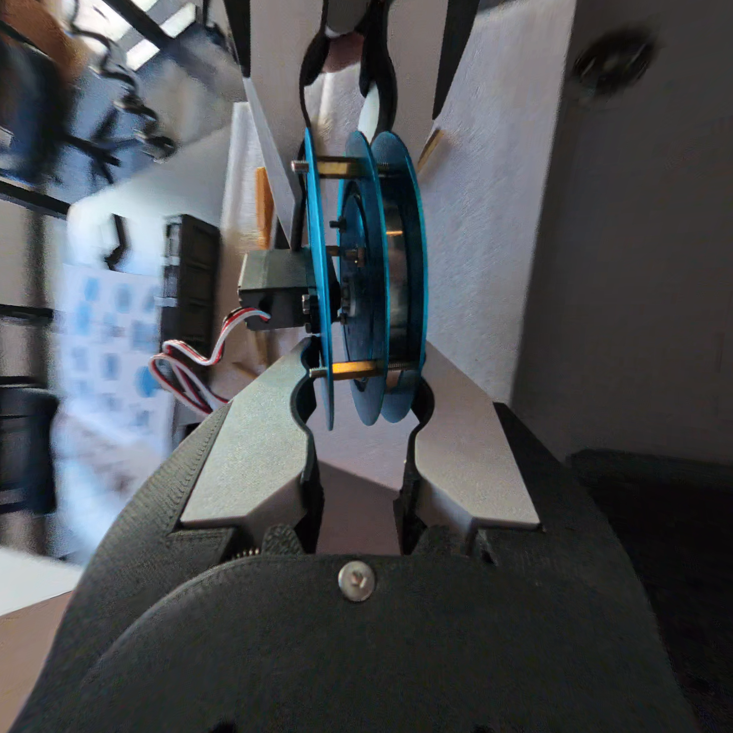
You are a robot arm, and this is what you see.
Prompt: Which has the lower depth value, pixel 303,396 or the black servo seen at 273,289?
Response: Pixel 303,396.

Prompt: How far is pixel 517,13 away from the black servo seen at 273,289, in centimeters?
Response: 22.7 centimeters.

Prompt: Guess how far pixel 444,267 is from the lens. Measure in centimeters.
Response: 20.2 centimeters.

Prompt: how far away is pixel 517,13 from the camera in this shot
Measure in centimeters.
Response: 18.2 centimeters.

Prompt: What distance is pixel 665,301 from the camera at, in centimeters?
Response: 15.3 centimeters.

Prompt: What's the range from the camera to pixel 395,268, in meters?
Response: 0.095 meters.

